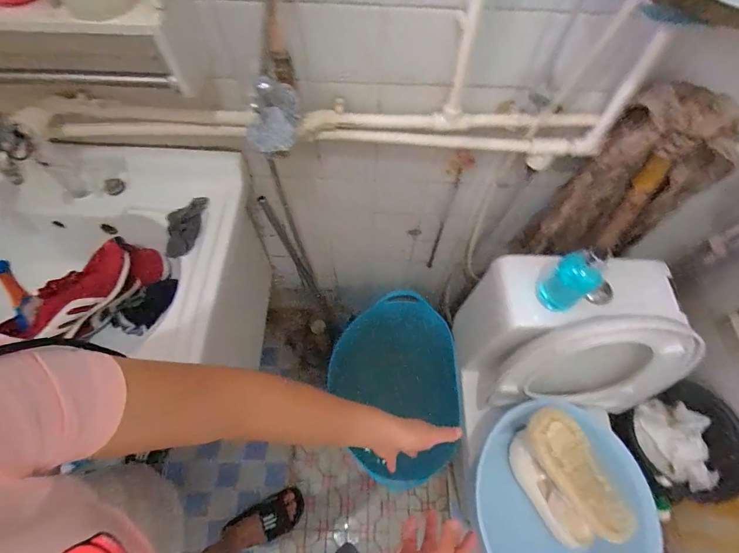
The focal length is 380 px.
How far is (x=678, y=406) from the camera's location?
102.3 centimetres

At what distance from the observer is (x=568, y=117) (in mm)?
615

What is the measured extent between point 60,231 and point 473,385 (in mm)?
971

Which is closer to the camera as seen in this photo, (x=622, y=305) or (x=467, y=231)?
(x=622, y=305)

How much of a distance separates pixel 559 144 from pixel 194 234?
0.67m

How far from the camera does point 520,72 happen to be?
56.2cm

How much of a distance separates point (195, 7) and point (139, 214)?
0.39 metres

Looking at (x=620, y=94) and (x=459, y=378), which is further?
(x=459, y=378)

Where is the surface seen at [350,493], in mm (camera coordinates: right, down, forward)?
(-60, 688, 1188)

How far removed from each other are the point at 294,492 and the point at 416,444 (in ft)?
2.91

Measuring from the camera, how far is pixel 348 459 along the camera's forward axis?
3.930ft

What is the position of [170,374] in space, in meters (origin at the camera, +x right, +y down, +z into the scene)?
(-0.176, 0.086, 0.332)

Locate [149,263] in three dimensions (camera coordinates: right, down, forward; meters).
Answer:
(-0.436, -0.026, 0.745)

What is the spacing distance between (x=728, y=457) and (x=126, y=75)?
1461mm

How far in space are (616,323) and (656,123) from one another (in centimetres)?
30.4

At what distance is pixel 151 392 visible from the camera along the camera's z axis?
1.045ft

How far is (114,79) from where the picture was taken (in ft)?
1.61

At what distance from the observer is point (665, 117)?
1.696ft

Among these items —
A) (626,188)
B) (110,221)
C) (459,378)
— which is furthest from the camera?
(459,378)

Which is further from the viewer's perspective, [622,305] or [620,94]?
[622,305]

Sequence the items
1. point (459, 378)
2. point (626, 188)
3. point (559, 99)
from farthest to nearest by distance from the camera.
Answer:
point (459, 378) → point (626, 188) → point (559, 99)

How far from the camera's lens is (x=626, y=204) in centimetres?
65.2

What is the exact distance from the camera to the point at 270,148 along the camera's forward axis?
1.669ft
